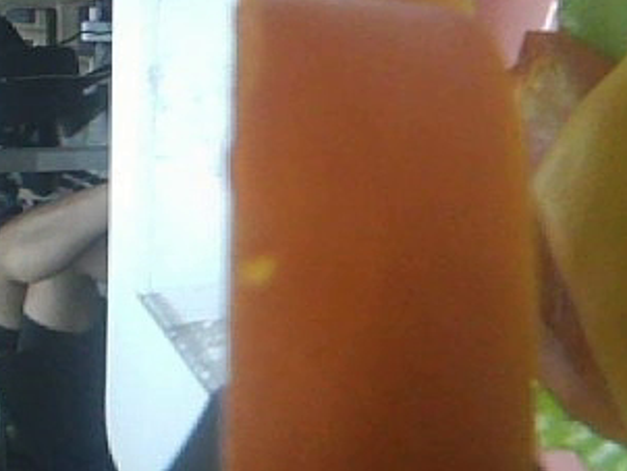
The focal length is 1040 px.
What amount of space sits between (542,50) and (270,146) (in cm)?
12.6

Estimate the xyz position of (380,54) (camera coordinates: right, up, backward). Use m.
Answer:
(0.005, 0.012, -0.070)

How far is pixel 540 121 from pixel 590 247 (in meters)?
0.030

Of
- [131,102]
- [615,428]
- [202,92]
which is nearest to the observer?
[615,428]

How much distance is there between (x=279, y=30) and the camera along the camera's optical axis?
7.0 centimetres

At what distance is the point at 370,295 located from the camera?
0.212ft

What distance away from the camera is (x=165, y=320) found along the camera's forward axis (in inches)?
14.85

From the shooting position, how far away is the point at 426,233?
66 mm

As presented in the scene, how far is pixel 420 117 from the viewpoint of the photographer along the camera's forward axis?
6.8 cm

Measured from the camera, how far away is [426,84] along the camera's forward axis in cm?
6.9

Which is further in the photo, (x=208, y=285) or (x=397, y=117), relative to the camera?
(x=208, y=285)

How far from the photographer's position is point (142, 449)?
0.649 metres

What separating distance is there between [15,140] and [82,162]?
0.291 m

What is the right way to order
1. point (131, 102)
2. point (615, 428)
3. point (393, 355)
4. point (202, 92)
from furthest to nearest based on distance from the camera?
point (131, 102), point (202, 92), point (615, 428), point (393, 355)

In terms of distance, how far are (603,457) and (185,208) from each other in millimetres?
271

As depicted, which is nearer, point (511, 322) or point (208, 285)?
point (511, 322)

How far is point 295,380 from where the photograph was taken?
0.065 m

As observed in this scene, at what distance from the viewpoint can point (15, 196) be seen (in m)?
2.384

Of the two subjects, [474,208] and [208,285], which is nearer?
[474,208]

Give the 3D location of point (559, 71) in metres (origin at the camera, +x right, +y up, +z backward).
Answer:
(0.042, 0.028, -0.175)

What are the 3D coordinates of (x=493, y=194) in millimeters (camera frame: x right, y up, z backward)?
(12, 3, -67)
